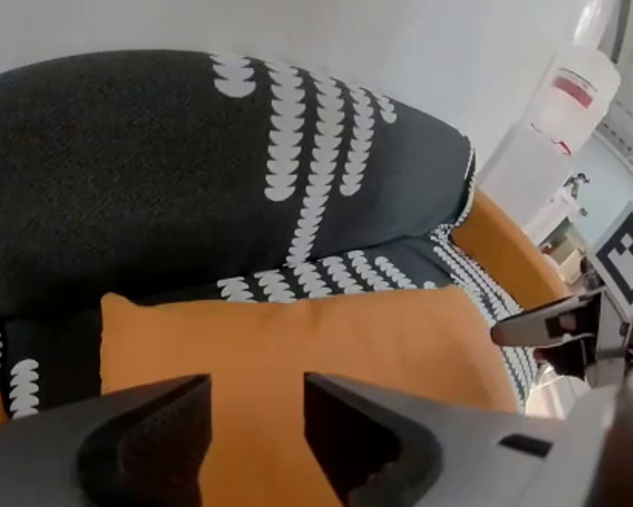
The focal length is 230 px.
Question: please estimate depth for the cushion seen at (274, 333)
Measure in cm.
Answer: 20.0

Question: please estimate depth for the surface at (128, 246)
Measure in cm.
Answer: 20.0

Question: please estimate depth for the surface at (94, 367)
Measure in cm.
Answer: 16.9

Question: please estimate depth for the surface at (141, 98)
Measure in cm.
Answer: 14.8

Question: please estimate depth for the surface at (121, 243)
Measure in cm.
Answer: 19.3

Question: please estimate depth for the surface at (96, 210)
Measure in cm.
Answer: 16.0

